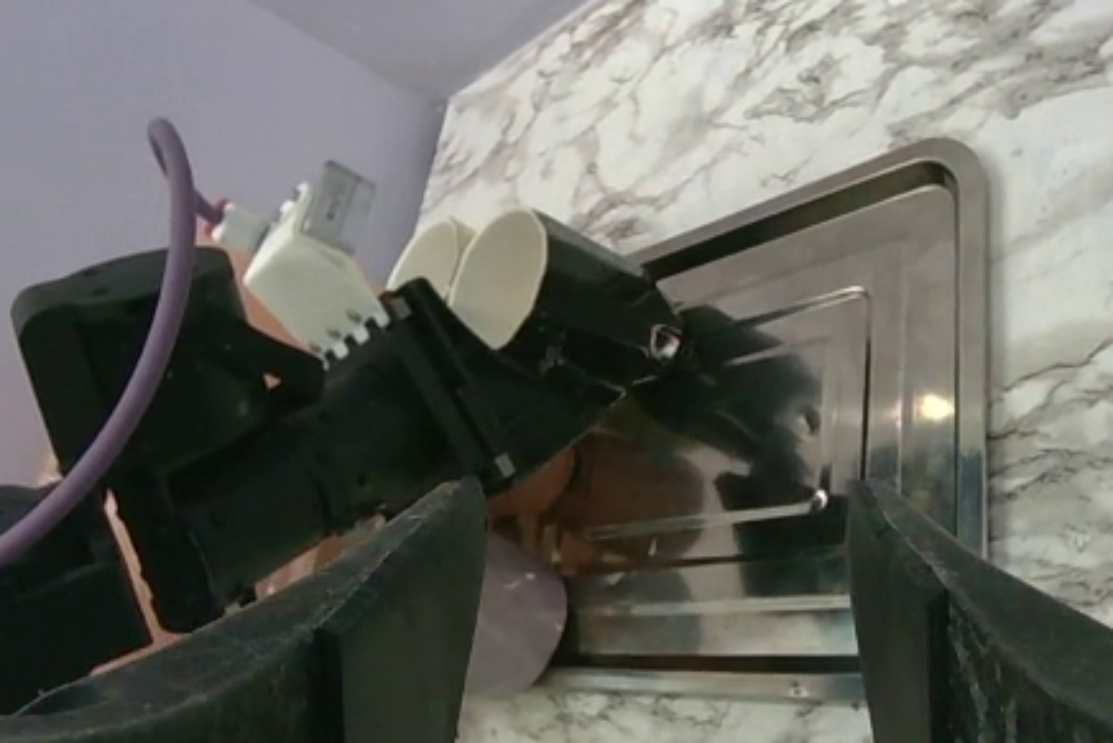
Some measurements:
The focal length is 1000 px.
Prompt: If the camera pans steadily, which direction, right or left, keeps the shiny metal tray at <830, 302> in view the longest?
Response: Right.

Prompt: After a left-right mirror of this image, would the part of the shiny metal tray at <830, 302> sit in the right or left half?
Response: Left.

